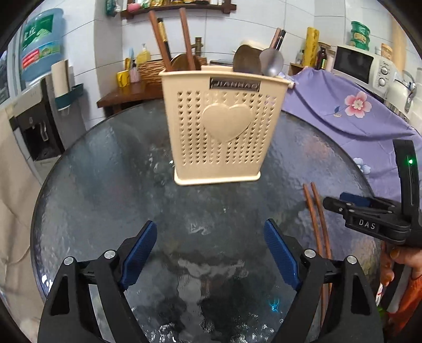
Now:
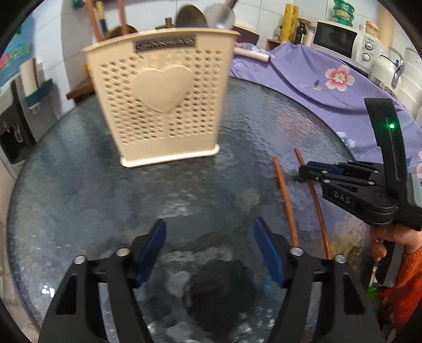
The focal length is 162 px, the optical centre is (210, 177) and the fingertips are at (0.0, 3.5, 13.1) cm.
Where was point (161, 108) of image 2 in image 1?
[222, 137]
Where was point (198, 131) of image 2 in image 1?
[248, 160]
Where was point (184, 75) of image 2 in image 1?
[246, 114]
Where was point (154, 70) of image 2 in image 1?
[222, 105]
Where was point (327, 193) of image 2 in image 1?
[352, 221]
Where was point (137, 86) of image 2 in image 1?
[206, 117]
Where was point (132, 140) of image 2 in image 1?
[191, 161]
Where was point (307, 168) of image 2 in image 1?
[333, 200]
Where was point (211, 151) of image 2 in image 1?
[254, 177]
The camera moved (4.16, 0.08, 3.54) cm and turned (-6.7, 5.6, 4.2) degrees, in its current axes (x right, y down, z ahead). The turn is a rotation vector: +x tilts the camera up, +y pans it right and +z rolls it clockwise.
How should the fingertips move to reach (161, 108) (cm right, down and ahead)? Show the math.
Match in image 1: (222, 137)
Lens distortion: too large to triangulate
Estimated depth ≈ 14.6 cm
Right of the camera ≈ -4.9 cm
Down from the camera ≈ -6.9 cm
Offset = (right, down, depth) - fingertips = (-4.9, -6.9, 14.6) - (0.0, 3.5, 13.1) = (-4.9, -10.4, 1.5) cm
If I closed now, would that point be between the fingertips? no
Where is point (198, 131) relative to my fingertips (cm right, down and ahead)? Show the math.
Match in image 1: (248, 160)
Lens distortion: small
Corrected for the turn = (248, 160) rotated by (6.7, -5.6, -4.2) degrees = (230, 139)
Disparity in x = 230 - 198 = 32 px
Pixels from centre = 230 - 210 = 20 px
Depth = (focal length · move right - pixels from centre · move ahead) / disparity = (162 · 4.16 - 20 · 3.54) / 32 = (673.92 - 70.8) / 32 = 603.12 / 32 = 18.8 cm
Right of the camera = (x - centre x) · depth / focal length = (198 - 210) · 18.8 / 162 = -1.4 cm
Down from the camera = (y - centre y) · depth / focal length = (131 - 177) · 18.8 / 162 = -5.3 cm
Offset = (right, down, depth) - fingertips = (-1.4, -5.3, 18.8) - (0.0, 3.5, 13.1) = (-1.4, -8.8, 5.7) cm
If I closed now, would that point be between the fingertips? no
